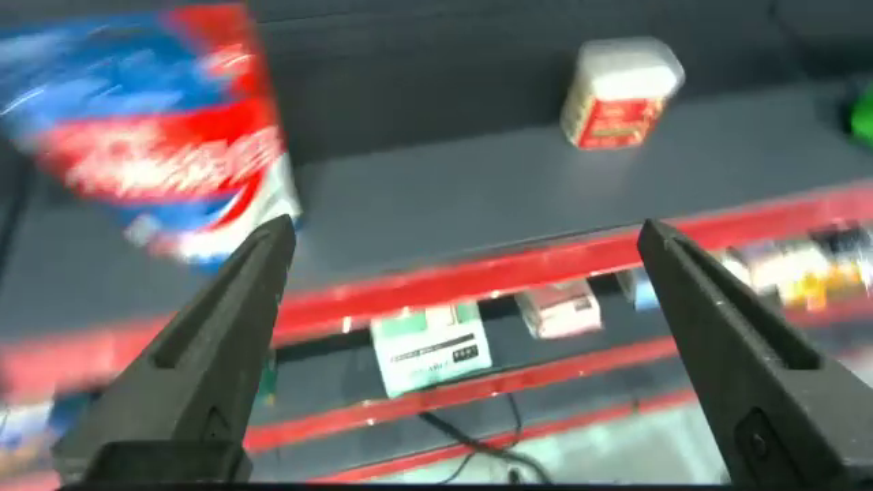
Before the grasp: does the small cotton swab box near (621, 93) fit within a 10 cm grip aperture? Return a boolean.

True

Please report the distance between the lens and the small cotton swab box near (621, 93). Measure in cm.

About 38.6 cm.

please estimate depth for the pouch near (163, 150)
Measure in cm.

About 28.8 cm.

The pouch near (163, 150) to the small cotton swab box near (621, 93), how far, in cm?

About 35.8 cm.

